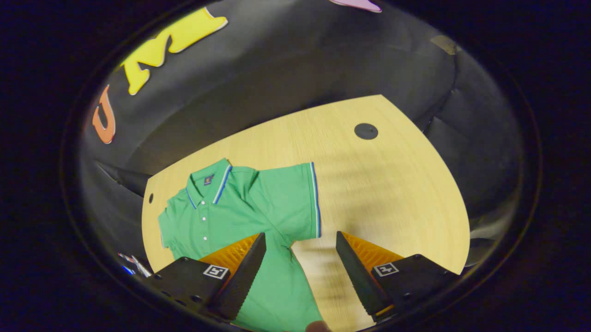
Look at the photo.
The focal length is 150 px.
**In this picture, how far from the camera is the green polo shirt at x=240, y=212?**
~27.2 centimetres

**What is the depth value of the point at x=406, y=214?**
~18.6 centimetres

**Check whether the camera can see a wooden table.**
Yes

